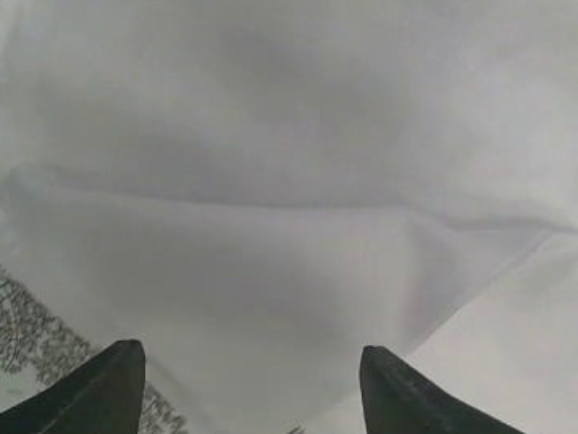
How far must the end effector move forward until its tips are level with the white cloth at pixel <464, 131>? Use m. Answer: around 0.062 m
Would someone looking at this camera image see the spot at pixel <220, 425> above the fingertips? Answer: no
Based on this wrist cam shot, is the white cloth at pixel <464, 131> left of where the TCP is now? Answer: no
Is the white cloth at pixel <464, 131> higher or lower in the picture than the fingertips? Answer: higher
